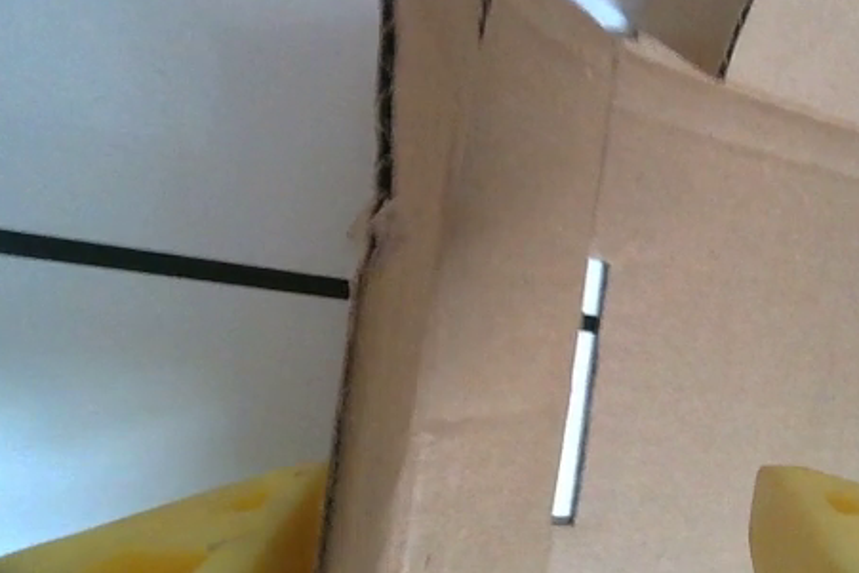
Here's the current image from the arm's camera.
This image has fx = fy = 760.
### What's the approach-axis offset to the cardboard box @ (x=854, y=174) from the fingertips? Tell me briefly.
12.6 cm from the fingertips.

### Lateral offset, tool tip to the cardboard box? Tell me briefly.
Approximately 8.7 cm right.

